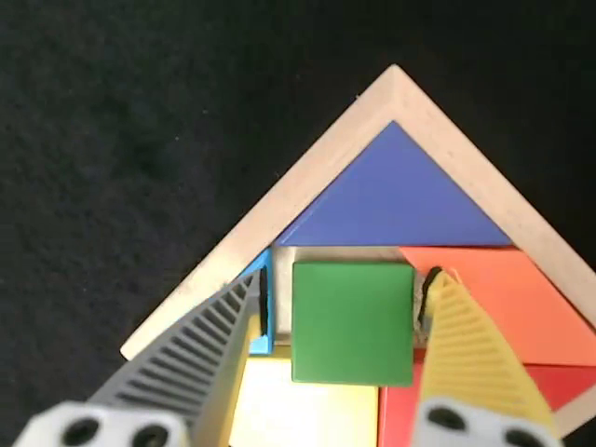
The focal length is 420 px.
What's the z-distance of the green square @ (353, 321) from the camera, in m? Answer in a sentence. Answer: The camera is separated from the green square @ (353, 321) by 0.128 m.
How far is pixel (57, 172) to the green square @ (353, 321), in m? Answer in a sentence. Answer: In the real scene, pixel (57, 172) and the green square @ (353, 321) are separated by 0.100 m, point to point.
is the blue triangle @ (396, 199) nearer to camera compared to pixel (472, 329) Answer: No
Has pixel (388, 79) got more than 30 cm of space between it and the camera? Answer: No
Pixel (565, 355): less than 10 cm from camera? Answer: No
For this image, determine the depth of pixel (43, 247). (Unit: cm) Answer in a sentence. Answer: The camera sees pixel (43, 247) at a depth of 13.7 cm.
